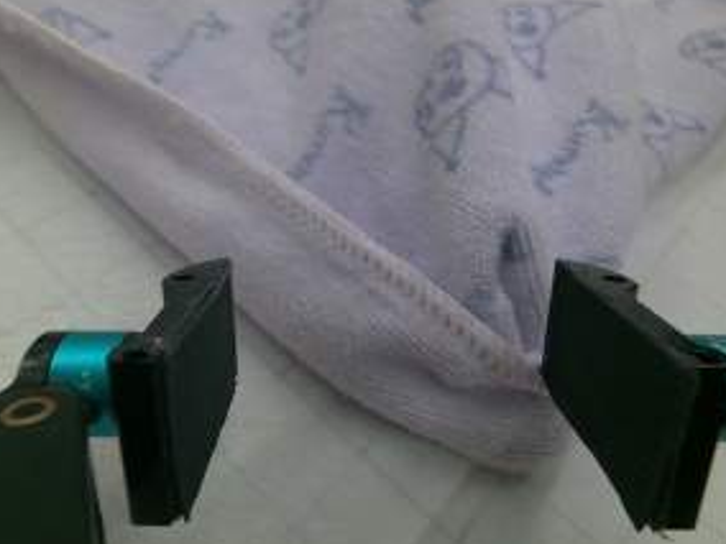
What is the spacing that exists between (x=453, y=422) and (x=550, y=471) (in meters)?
0.023

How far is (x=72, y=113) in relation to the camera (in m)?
0.137

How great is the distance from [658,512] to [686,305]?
96mm

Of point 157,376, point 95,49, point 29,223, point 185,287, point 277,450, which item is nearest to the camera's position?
point 157,376

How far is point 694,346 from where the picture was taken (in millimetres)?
74

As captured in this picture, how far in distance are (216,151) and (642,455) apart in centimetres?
9.4

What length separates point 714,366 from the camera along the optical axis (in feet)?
0.223

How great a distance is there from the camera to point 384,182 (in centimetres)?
12.3

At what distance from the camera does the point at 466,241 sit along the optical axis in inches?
4.08

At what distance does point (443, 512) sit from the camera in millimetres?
109

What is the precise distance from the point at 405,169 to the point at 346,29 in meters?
0.050

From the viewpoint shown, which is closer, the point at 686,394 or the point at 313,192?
the point at 686,394

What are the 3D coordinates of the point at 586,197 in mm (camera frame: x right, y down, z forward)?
(51, -17, 128)

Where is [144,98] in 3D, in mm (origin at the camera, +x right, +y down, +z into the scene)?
(-50, -40, 124)

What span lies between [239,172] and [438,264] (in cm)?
4.4

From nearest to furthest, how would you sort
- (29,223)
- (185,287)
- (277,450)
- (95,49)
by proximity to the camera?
(185,287) → (277,450) → (29,223) → (95,49)

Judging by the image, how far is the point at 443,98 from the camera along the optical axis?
11.9 centimetres

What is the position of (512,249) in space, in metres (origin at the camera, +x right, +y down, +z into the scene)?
(0.028, -0.004, 0.106)

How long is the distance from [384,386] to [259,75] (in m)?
0.106

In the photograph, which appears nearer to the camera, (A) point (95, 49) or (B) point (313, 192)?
(B) point (313, 192)

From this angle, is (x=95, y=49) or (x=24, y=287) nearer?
(x=24, y=287)

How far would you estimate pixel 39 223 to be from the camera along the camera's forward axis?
13.2cm

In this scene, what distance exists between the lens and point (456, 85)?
118mm
